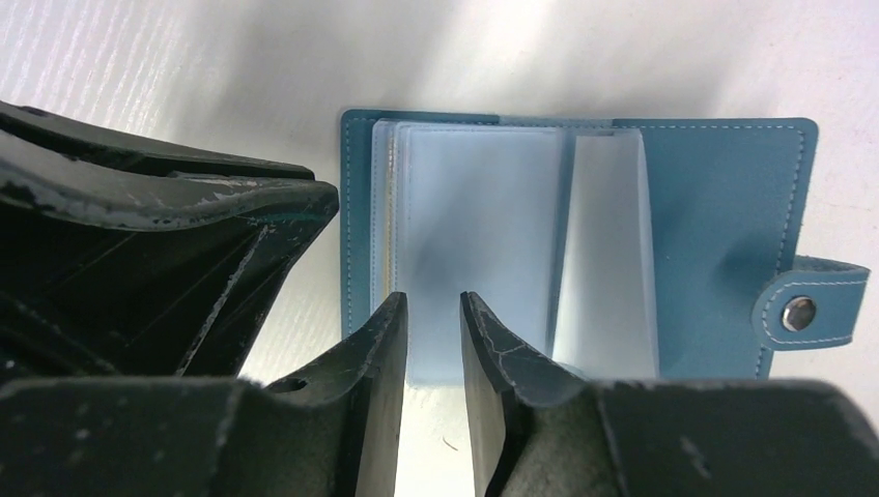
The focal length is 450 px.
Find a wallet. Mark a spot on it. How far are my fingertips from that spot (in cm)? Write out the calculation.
Where the fingertips would meet: pixel (432, 300), depth: about 15.0 cm
Wallet: pixel (612, 223), depth: about 15.0 cm
Ahead = object depth - fingertip depth = 15.0 - 15.0 = 0.0 cm
Right of the fingertips: about 6.0 cm
Down from the fingertips: about -2.6 cm
Total distance = sqrt(ahead^2 + right^2 + down^2) = sqrt(0.0^2 + 6.0^2 + (-2.6)^2) = 6.5 cm
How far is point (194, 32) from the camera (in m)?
0.154
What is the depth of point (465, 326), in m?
0.130
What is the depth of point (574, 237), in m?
0.160
